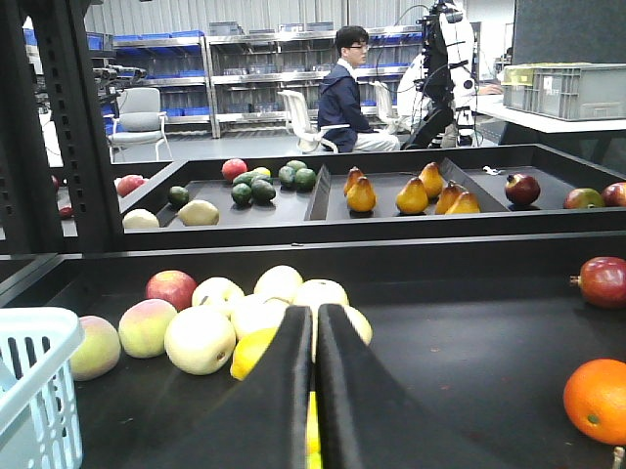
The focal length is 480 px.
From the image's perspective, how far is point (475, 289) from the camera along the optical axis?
795 mm

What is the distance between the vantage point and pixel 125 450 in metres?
0.501

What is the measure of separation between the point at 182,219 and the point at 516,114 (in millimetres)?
1911

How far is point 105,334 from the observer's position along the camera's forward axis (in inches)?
24.30

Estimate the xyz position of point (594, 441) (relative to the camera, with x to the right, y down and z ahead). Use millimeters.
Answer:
(279, 216, 476)

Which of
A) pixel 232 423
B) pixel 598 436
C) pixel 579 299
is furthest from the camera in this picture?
pixel 579 299

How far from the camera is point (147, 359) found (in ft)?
2.147

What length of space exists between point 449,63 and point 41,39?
1897 mm

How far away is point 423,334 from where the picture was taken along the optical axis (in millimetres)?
677

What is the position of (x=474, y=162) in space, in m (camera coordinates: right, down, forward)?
(0.541, -0.190, 1.589)

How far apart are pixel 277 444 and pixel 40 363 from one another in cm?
38.8

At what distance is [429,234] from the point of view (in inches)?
36.40

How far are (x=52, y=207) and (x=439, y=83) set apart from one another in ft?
6.400

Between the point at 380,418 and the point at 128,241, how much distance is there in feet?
3.049

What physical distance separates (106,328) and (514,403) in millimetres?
497

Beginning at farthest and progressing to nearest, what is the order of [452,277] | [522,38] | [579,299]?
[522,38], [452,277], [579,299]

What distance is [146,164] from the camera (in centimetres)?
162.0

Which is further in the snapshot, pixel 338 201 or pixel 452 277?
pixel 338 201

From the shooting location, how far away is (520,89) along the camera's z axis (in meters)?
2.465

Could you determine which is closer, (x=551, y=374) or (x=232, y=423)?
(x=232, y=423)

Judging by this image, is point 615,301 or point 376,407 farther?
point 615,301

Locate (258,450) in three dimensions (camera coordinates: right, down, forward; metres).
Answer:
(-0.006, 0.029, 0.061)

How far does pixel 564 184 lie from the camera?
1.351m
